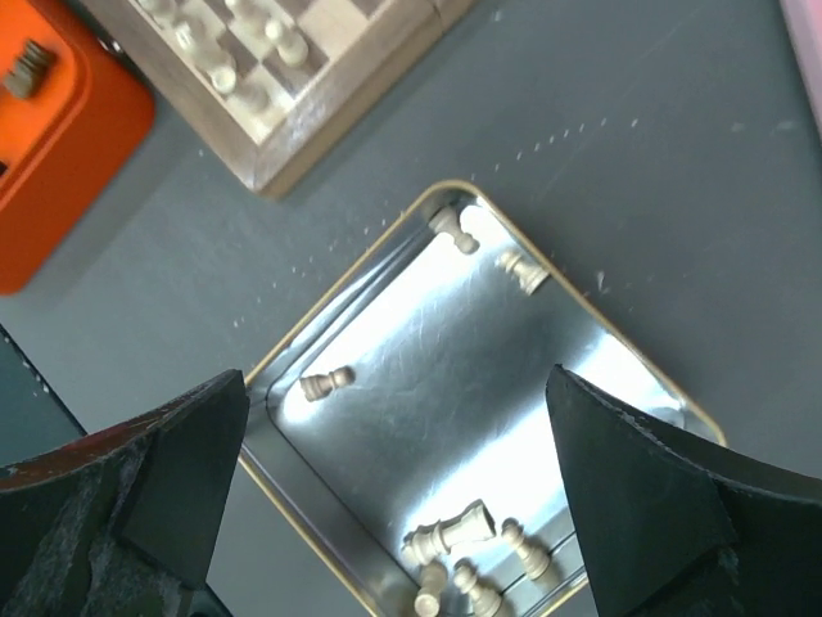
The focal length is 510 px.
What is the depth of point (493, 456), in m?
0.288
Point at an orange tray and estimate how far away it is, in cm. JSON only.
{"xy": [67, 138], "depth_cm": 28.5}
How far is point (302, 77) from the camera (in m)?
0.280
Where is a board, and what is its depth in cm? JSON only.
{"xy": [364, 41], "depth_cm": 27.2}
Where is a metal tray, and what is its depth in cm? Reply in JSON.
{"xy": [441, 427], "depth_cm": 29.3}
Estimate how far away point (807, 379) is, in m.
0.259
